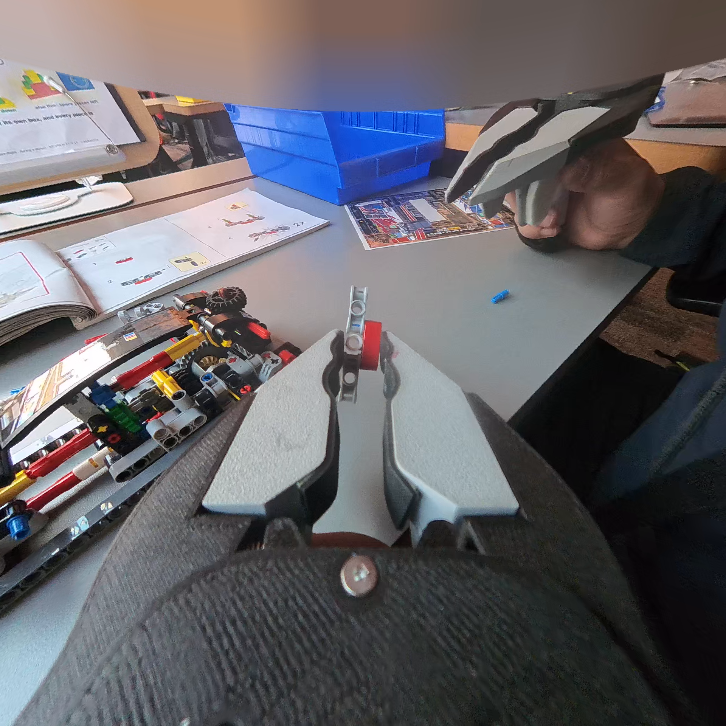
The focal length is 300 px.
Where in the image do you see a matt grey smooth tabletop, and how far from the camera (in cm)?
(432, 298), 25.2 cm

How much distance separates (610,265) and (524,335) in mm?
141

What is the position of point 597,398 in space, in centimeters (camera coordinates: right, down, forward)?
(22.8, 3.4, 29.6)

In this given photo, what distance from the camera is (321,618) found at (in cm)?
4.5

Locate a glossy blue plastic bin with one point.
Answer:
(338, 153)

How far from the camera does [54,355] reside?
8.87 inches

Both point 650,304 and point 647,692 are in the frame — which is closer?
point 647,692

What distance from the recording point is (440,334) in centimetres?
21.9

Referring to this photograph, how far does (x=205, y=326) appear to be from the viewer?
0.503 ft

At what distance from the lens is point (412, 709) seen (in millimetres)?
38

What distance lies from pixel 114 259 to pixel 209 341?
0.241 meters

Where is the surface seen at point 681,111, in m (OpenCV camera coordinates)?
(0.363, -0.287, 0.348)

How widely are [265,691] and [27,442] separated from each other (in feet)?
0.731

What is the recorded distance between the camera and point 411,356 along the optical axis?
11.2 centimetres

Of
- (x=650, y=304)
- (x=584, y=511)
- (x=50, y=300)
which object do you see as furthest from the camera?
(x=650, y=304)

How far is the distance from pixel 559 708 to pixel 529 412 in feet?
0.521

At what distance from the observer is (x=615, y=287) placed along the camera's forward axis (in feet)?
0.816

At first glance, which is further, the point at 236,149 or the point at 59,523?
the point at 236,149

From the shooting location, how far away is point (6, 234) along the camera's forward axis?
0.412 meters
